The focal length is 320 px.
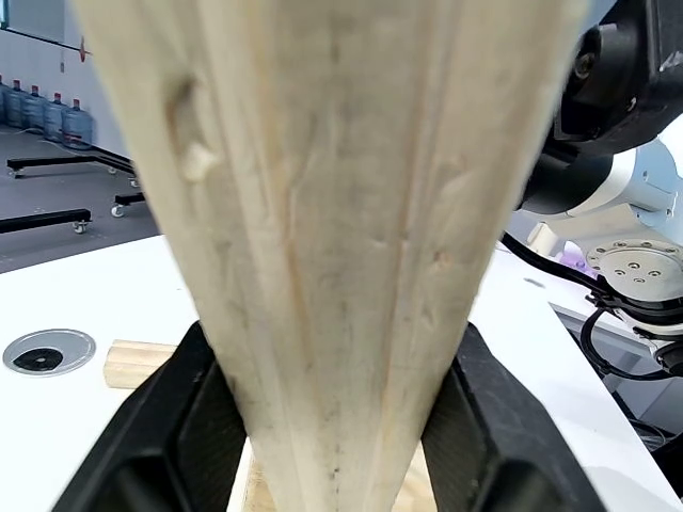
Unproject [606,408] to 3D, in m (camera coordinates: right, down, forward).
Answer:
(0.348, 0.169, 0.425)

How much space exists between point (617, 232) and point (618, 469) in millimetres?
271

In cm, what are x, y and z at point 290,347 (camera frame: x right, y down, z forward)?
(-0.9, 1.2, 5.9)

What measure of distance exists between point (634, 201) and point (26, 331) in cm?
45.0

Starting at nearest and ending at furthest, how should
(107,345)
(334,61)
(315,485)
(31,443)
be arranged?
1. (334,61)
2. (315,485)
3. (31,443)
4. (107,345)

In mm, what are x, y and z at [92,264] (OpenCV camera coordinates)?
(-290, -18, 379)

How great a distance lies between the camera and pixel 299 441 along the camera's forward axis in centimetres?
7.1

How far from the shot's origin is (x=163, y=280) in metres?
0.392

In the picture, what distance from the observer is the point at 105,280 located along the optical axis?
14.17 inches

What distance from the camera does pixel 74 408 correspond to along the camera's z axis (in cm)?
22.7

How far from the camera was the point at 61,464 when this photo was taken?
194 mm

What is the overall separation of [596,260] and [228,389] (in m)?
0.267

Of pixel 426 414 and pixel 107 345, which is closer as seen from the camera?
pixel 426 414

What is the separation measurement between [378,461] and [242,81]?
0.085 metres

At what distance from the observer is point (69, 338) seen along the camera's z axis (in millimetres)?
276

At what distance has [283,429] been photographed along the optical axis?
0.070m

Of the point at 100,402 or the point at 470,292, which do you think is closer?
the point at 470,292

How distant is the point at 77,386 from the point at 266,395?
259 mm

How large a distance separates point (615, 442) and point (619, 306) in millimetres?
213

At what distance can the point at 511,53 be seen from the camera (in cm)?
6.0

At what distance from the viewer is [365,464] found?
7.6 centimetres

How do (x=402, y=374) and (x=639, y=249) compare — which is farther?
(x=639, y=249)

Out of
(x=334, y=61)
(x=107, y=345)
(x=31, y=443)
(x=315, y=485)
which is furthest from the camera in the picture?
(x=107, y=345)
